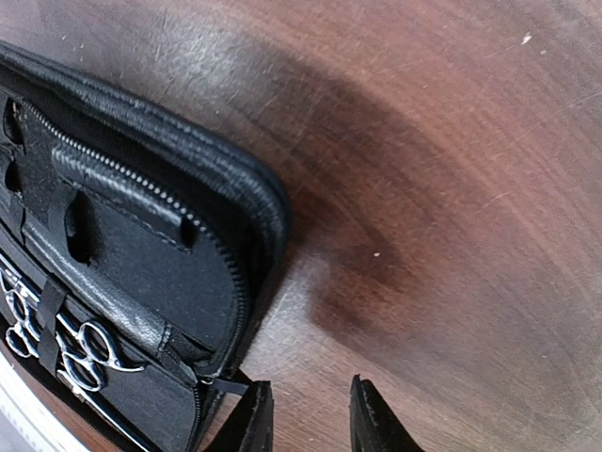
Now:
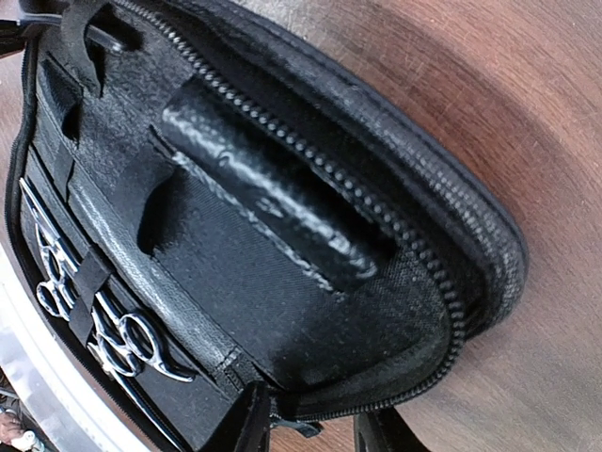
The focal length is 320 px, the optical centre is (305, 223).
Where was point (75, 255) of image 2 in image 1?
[36, 288]
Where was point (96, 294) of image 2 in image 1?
[57, 315]
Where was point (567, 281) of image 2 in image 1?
[429, 284]
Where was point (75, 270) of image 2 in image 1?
[37, 300]
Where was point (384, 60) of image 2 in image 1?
[273, 129]
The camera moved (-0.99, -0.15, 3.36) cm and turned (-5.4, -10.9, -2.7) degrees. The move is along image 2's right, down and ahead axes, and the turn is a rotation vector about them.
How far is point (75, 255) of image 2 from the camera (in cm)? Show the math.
In image 1: (36, 288)
Lens distortion: too large to triangulate
Depth by eye ≈ 13.7 cm
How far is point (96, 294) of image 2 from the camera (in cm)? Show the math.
In image 1: (57, 315)
Lens distortion: too large to triangulate
Depth by eye ≈ 13.1 cm
